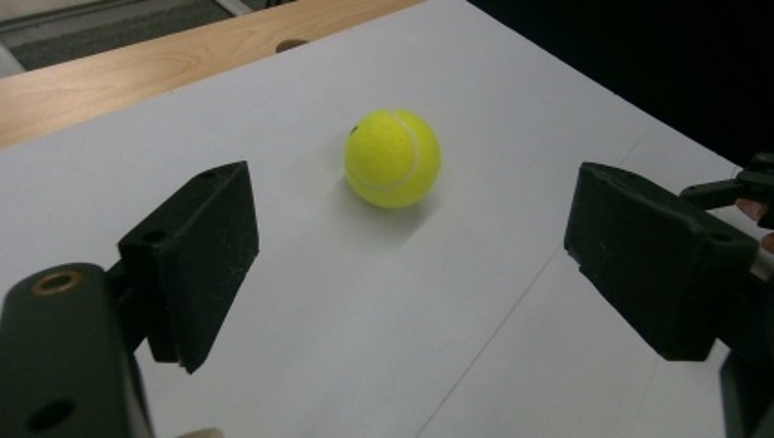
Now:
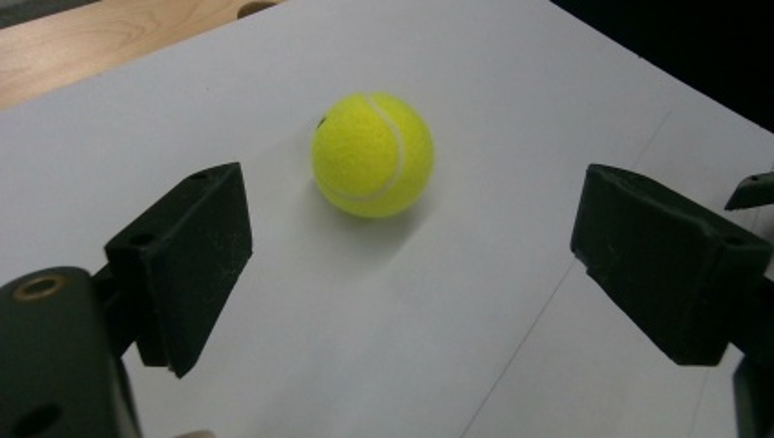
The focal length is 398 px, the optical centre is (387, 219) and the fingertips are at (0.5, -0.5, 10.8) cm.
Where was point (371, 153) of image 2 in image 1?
[394, 151]
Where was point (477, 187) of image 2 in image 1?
[476, 190]
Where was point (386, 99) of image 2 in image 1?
[405, 113]
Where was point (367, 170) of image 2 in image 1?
[391, 165]
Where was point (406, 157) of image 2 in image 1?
[420, 157]
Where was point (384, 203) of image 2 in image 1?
[402, 193]
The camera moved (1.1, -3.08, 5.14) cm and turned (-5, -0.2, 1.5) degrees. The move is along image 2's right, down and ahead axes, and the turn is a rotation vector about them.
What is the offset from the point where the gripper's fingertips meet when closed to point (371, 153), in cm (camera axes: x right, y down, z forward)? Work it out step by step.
Same point in image 1: (394, 151)
Lens distortion: small
Corrected for the turn = (394, 151) rotated by (5, 0.2, -1.5) degrees = (393, 114)
Shift in y = 114 - 153 = -39 px
Pixels from centre = 114 - 219 = -105 px
Depth = (focal length × move down - pixels from centre × move ahead) / shift = (398 × (-3.08) - (-105) × 5.14) / (-39) = (-1225.84 - (-539.7)) / (-39) = -686.14 / (-39) = 17.6 cm
Right of the camera = (x - centre x) × depth / focal length = (371 - 387) × 17.6 / 398 = -0.7 cm
Down from the camera = (y - centre y) × depth / focal length = (153 - 219) × 17.6 / 398 = -2.9 cm
Offset = (right, down, depth) - fingertips = (-0.7, -2.9, 17.6) - (0.5, -0.5, 10.8) = (-1.2, -2.4, 6.8) cm
Would the fingertips close on that exact spot? no
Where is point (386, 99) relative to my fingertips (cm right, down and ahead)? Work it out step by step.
Same point in image 1: (405, 113)
Lens distortion: small
Corrected for the turn = (405, 113) rotated by (5, 0.2, -1.5) degrees = (404, 74)
Shift in y = 74 - 99 = -25 px
Pixels from centre = 74 - 219 = -145 px
Depth = (focal length × move down - pixels from centre × move ahead) / shift = (398 × (-3.08) - (-145) × 5.14) / (-25) = (-1225.84 - (-745.3)) / (-25) = -480.54 / (-25) = 19.2 cm
Right of the camera = (x - centre x) × depth / focal length = (386 - 387) × 19.2 / 398 = 0.0 cm
Down from the camera = (y - centre y) × depth / focal length = (99 - 219) × 19.2 / 398 = -5.8 cm
Offset = (right, down, depth) - fingertips = (0.0, -5.8, 19.2) - (0.5, -0.5, 10.8) = (-0.5, -5.3, 8.4) cm
Would the fingertips close on that exact spot? no
